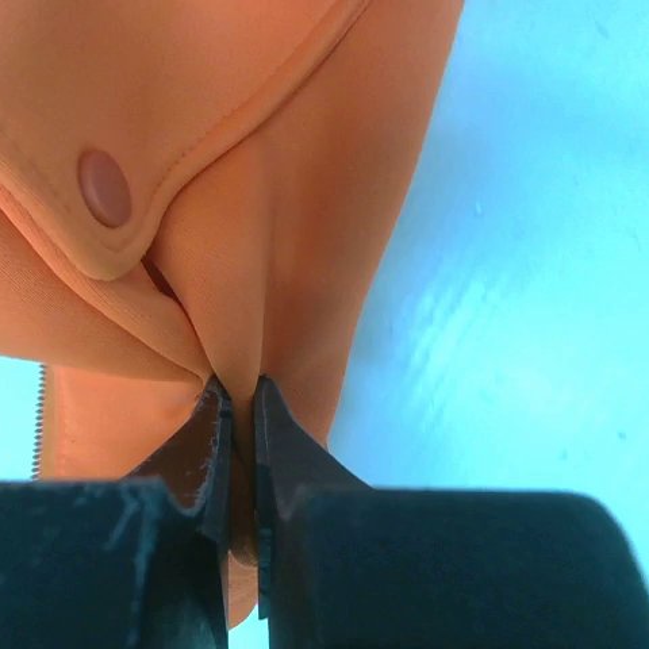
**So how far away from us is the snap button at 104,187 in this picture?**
12.4 cm

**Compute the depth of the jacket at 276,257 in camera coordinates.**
14.1 cm

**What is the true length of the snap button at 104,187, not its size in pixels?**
1.9 cm

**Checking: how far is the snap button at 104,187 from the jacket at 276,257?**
4.7 cm

